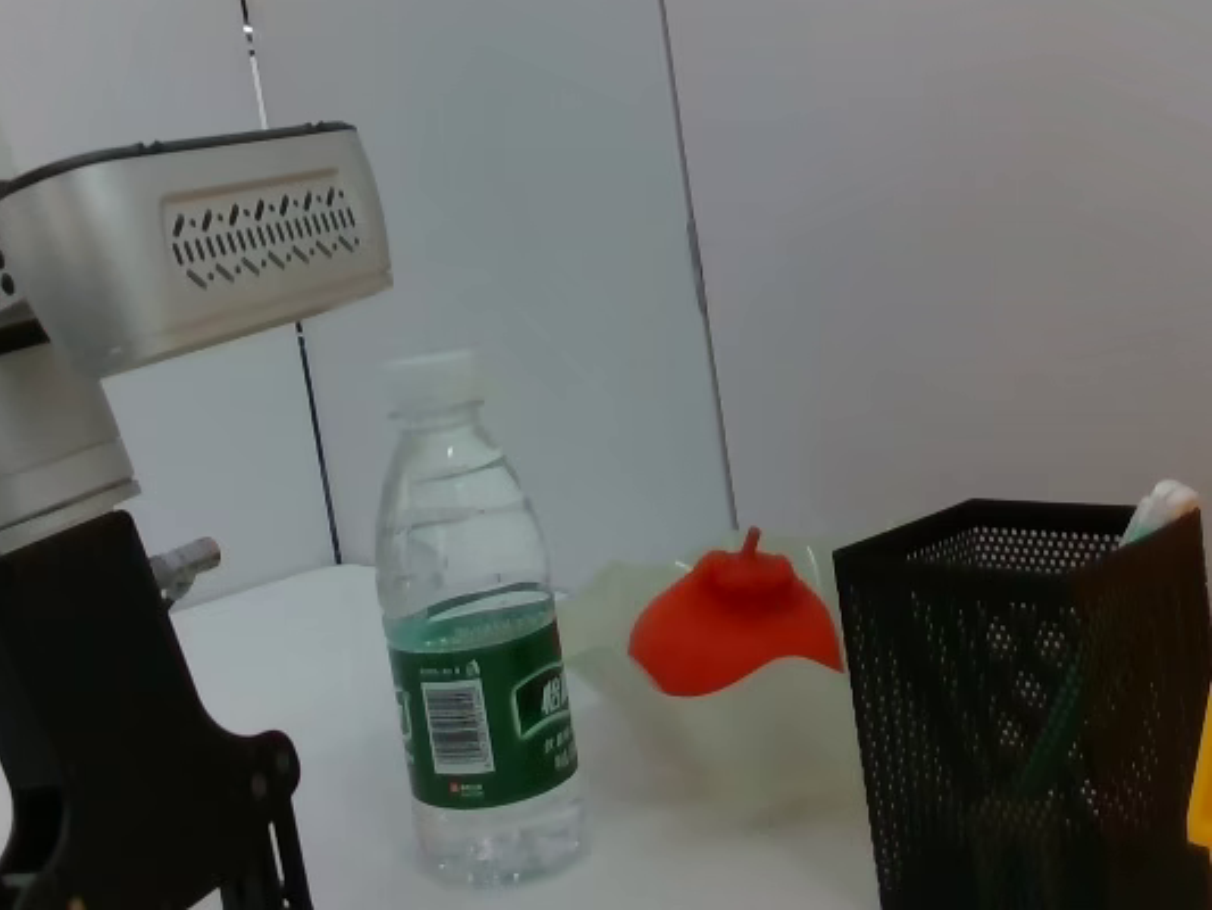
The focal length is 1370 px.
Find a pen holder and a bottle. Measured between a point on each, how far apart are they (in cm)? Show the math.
Pen holder: pixel (1033, 654), depth ≈ 34.5 cm
Bottle: pixel (467, 601), depth ≈ 45.6 cm
Offset in the image plane ≈ 14.3 cm
Depth offset = 45.6 - 34.5 = 11.1 cm
Total distance = sqrt(offset in the image plane^2 + depth offset^2) = sqrt(14.3^2 + 11.1^2) = 18.1 cm
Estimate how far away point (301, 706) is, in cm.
68.7
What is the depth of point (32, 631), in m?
0.30
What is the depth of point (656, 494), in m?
0.76
